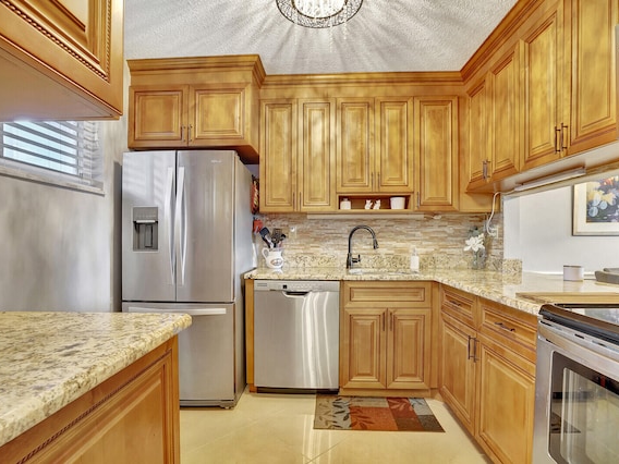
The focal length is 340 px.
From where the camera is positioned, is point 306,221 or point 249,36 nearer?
point 249,36

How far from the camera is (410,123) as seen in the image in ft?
8.96

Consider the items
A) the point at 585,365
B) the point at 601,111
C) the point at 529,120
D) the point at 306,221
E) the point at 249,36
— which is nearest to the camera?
the point at 585,365

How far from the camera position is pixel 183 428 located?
6.99ft

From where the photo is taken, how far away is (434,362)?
2.41 metres

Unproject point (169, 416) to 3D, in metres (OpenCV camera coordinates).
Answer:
(-0.41, 0.54, 1.01)

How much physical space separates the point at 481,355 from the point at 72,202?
2450 mm

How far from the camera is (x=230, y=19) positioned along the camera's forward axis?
2.03m

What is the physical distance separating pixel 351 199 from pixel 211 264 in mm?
1320

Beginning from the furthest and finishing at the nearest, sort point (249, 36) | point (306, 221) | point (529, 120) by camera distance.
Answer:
point (306, 221), point (249, 36), point (529, 120)

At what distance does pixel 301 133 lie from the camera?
279 centimetres

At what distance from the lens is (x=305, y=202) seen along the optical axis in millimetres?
2783

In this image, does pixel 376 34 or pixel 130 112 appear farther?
pixel 130 112

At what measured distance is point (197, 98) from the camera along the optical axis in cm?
258

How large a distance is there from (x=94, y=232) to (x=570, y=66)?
9.09 ft

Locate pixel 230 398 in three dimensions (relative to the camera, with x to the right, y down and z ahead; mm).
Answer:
(-536, 1132, 2322)

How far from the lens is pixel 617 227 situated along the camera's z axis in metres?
2.13

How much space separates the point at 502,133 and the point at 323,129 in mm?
1316

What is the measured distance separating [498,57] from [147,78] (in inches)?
98.2

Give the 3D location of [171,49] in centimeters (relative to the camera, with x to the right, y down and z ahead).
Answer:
(-97, -129, 241)

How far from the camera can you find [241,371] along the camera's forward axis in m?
2.49

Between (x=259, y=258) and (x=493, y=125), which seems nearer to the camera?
(x=493, y=125)

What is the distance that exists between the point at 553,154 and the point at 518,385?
1.13 m
